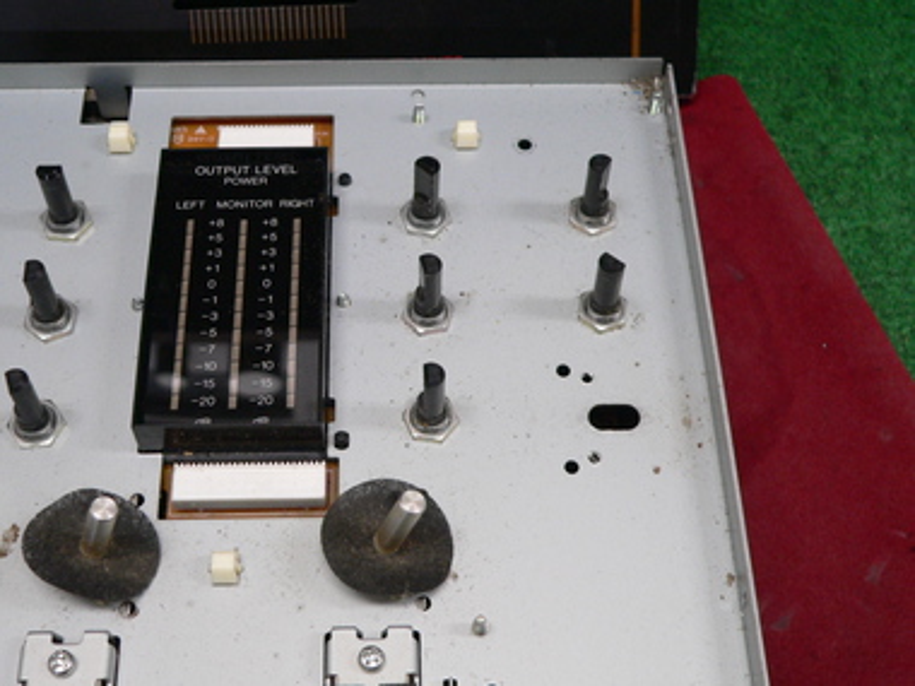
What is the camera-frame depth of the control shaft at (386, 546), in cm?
27.1
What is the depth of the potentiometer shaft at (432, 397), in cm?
28.7
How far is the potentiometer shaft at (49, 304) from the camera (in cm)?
29.9
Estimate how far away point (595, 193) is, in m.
0.31
